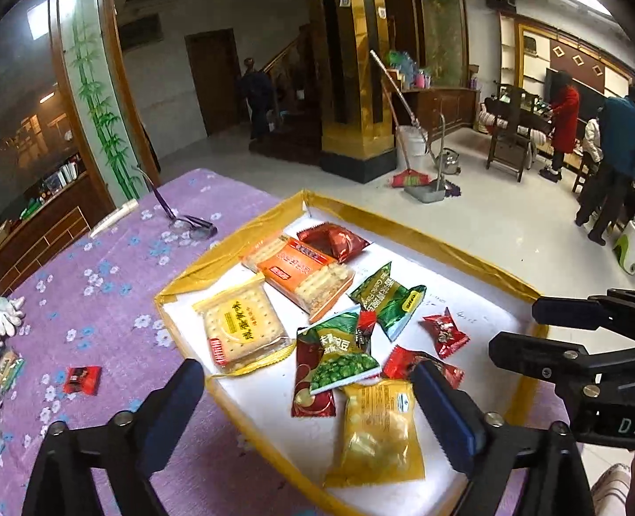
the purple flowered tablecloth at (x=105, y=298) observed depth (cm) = 31
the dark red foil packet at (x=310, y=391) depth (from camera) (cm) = 18
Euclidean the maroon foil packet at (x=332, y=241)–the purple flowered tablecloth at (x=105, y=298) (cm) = 34
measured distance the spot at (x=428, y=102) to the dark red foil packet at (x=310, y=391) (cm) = 296
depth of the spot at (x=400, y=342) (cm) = 22
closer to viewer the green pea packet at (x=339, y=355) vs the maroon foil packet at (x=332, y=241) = green pea packet
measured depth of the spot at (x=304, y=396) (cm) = 19
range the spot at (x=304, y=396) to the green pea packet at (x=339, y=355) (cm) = 5
